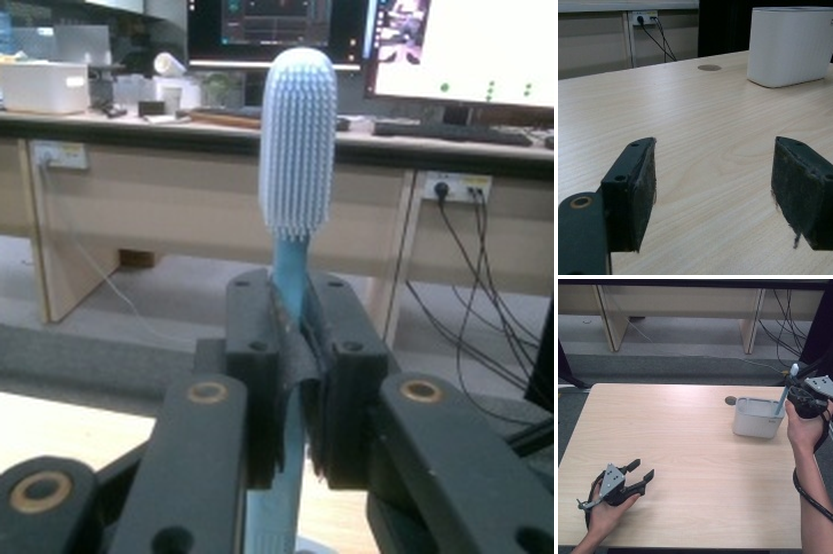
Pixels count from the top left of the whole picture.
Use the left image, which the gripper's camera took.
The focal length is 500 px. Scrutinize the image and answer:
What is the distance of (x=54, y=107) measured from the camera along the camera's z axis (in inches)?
58.22

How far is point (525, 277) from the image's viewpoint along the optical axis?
1.55 meters

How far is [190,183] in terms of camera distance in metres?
1.58

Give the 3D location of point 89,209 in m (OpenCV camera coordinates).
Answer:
(-0.631, -0.228, 1.632)

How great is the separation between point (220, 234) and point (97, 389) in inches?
24.51

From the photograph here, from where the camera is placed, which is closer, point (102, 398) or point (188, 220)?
point (102, 398)

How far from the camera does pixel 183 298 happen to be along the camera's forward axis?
2.09 m

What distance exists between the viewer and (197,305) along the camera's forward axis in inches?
80.32

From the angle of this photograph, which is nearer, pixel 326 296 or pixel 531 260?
pixel 326 296

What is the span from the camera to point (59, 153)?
1.53 meters

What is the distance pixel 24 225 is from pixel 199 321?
28.35 inches

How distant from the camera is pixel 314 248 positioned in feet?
5.34

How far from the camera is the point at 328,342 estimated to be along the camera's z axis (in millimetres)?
80

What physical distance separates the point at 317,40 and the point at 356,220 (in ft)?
2.15

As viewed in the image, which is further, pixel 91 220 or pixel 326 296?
pixel 91 220

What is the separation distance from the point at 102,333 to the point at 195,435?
184.2cm

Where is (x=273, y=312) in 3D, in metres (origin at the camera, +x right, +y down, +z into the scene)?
(-0.001, 0.006, 0.091)
